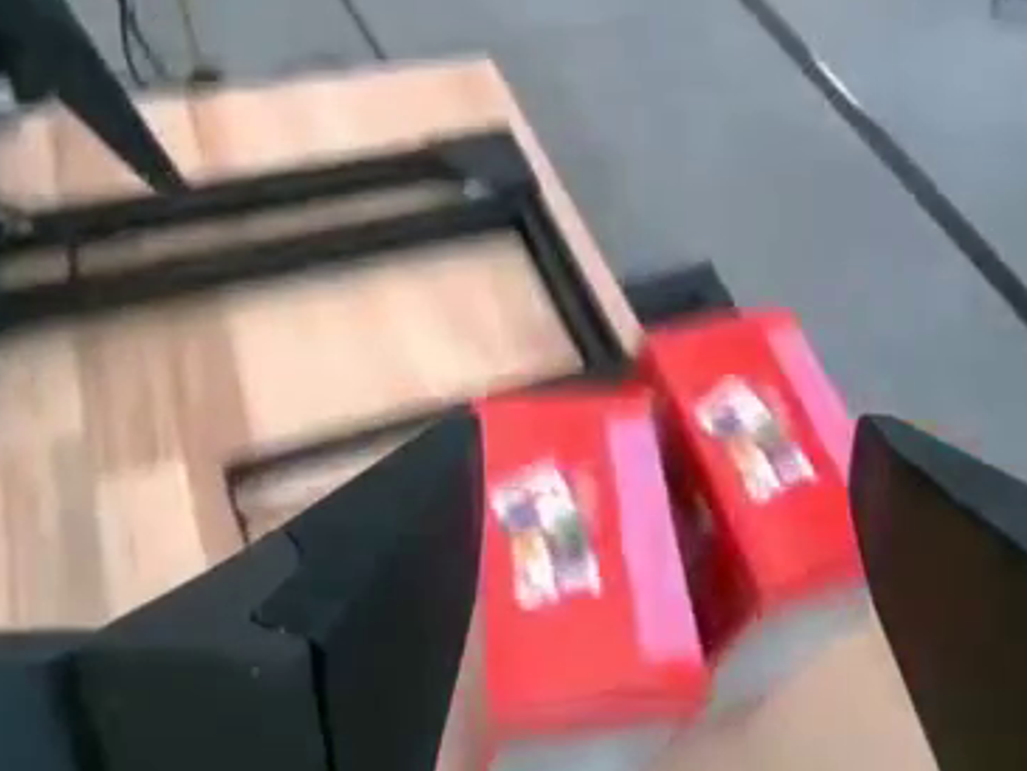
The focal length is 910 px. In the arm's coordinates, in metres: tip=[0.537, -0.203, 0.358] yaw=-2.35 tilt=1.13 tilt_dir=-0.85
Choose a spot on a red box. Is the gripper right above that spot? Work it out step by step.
Red box: at (592, 645)
Going straight down, the gripper lands at: (564, 724)
Error right in the image ≈ 0.004 m
Error up in the image ≈ 0.014 m
Image right, in the arm's axes = (cos(yaw), sin(yaw)) = (cos(-2.35), sin(-2.35)) = (-0.703, -0.711)
Image up, in the arm's axes = (-sin(yaw), cos(yaw)) = (0.711, -0.703)
Move = error right * image right + error up * image up = 0.004 * (-0.703, -0.711) + 0.014 * (0.711, -0.703) = (0.007, -0.013) m
New position = tip + move = (0.537, -0.203) + (0.007, -0.013) = (0.544, -0.216) m
Length of the move = sqrt(0.007^2 + (-0.013)^2) = 0.015 m
Lined up (within 0.02 m)? 0.015 < 0.02, so yes
